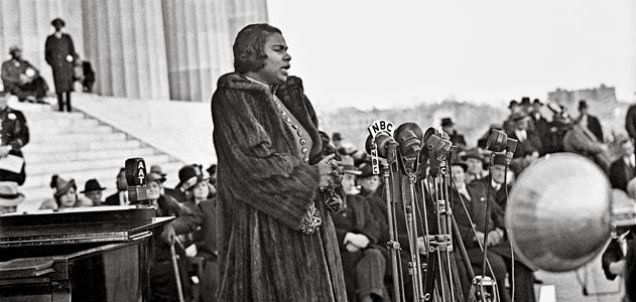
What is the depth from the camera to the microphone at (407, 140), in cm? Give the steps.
Edges: (408, 121), (408, 159)
True span across the view ≈ 17.6 cm
Span in pixels = 159 − 121 = 38 px
Focal length ≈ 910 px
Distance from the camera = focal length × true span / span in pixels = 910 × 17.6 / 38 = 421.5 cm
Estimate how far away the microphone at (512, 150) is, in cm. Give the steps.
Edges: (512, 138), (510, 164)
True span across the view ≈ 13.5 cm
Span in pixels = √((512 − 510)² + (164 − 138)²) = 26 px
Distance from the camera = focal length × true span / span in pixels = 910 × 13.5 / 26 = 472.5 cm
